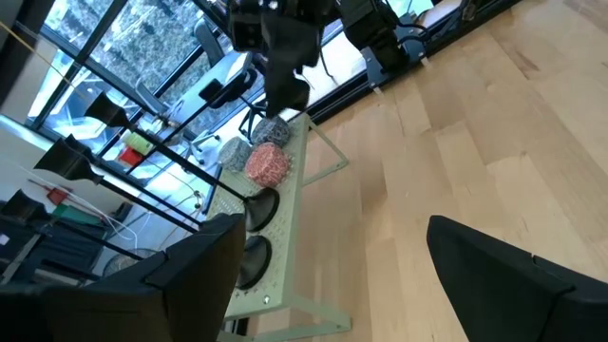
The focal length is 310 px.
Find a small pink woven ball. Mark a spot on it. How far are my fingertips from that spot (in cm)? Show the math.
Where the fingertips would meet: at (335, 228), depth ≈ 11.0 cm
Small pink woven ball: at (267, 166), depth ≈ 42.5 cm
Forward = object depth - fingertip depth = 42.5 - 11.0 = 31.5 cm
Right of the fingertips ≈ -6.4 cm
Down from the fingertips ≈ -2.9 cm
Straight-line distance = sqrt(forward^2 + right^2 + down^2) = sqrt(31.5^2 + (-6.4)^2 + (-2.9)^2) = 32.3 cm
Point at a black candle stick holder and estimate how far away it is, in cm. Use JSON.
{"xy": [260, 204], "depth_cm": 42.2}
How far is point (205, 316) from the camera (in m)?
0.077
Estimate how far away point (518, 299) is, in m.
0.066
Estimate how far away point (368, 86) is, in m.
0.673
